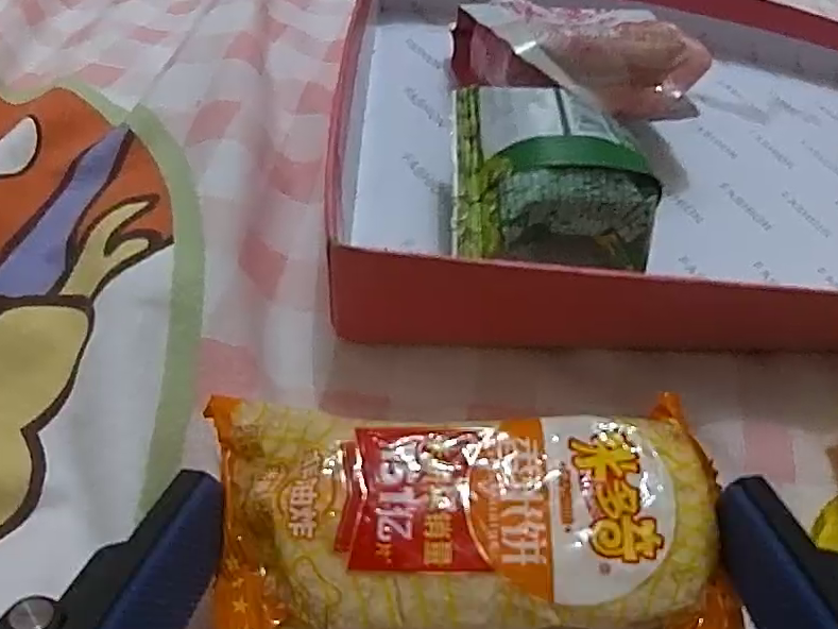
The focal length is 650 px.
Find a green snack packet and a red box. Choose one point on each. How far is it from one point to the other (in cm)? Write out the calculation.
Green snack packet: at (550, 184), depth ≈ 14.9 cm
Red box: at (397, 285), depth ≈ 13.5 cm
Difference in the image plane ≈ 4.1 cm
Depth difference = 14.9 - 13.5 = 1.4 cm
Total distance = √(difference in the image plane² + depth difference²) = √(4.1² + 1.4²) = 4.3 cm
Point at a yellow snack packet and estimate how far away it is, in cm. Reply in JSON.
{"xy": [527, 525], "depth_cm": 10.0}
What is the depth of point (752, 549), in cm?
9.3
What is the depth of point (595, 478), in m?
0.106
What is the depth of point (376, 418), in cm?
14.5
